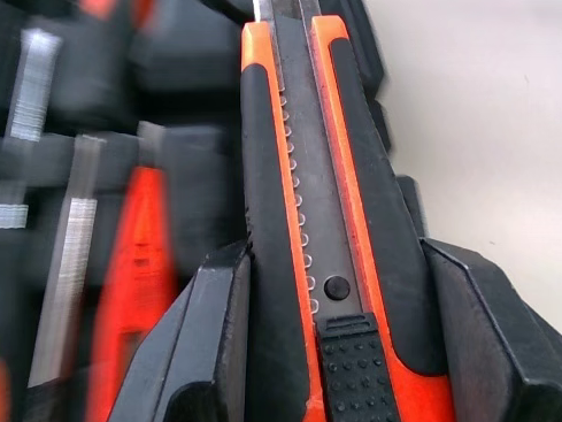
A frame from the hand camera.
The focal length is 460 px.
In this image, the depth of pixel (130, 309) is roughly 4.5 in.
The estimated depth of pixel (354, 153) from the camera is 4.1 in.
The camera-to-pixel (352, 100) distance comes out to 4.4 in.
